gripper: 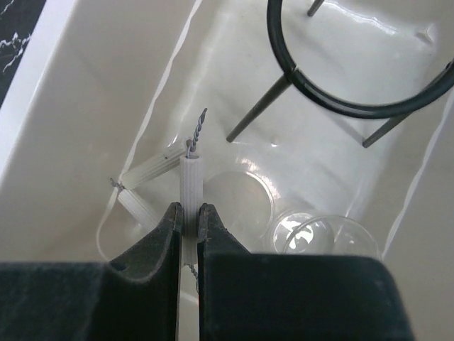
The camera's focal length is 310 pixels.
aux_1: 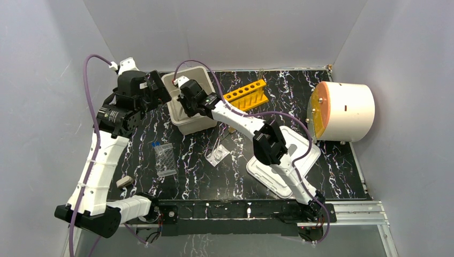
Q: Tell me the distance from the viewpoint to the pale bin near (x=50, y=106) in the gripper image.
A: 112 millimeters
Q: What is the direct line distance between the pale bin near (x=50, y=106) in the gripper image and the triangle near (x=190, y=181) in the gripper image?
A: 62 millimeters
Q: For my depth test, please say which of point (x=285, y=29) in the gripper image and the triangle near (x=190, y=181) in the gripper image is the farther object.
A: point (x=285, y=29) in the gripper image
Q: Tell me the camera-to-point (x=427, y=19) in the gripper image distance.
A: 234 millimeters
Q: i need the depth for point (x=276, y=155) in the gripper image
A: 244 millimeters
